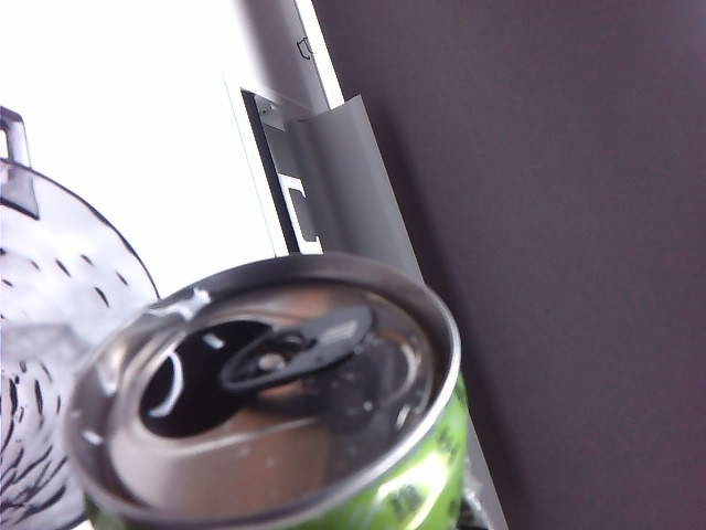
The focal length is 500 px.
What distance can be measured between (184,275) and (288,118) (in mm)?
209

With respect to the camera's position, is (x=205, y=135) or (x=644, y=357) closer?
(x=205, y=135)

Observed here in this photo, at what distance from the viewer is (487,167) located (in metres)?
0.413

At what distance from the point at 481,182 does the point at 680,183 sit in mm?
138

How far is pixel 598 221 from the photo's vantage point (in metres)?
0.372

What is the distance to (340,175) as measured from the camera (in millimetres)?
435

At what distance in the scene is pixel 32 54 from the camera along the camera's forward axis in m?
0.237

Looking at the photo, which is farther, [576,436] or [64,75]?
[576,436]

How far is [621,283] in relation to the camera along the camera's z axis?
36.2 centimetres

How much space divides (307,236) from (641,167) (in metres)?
0.247

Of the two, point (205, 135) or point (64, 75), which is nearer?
point (64, 75)

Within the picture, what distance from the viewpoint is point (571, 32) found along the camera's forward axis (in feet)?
1.267

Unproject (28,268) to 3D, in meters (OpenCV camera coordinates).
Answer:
(-0.082, 0.001, 0.125)

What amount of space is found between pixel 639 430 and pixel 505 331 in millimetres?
111

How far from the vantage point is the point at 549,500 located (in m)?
0.380

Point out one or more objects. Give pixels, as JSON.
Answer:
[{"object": "dimpled glass", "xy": [49, 330]}, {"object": "can", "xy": [276, 398]}]

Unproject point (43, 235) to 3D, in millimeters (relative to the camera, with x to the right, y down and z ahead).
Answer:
(-76, -7, 121)

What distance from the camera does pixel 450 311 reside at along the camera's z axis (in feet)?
1.388
